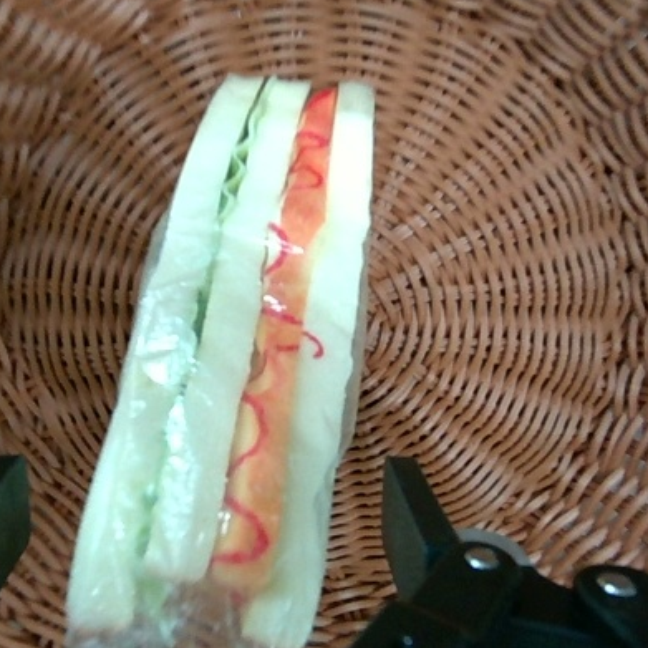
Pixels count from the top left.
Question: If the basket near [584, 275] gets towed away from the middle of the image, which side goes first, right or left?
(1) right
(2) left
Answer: 1

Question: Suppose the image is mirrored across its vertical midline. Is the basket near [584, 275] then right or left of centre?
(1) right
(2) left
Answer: 2

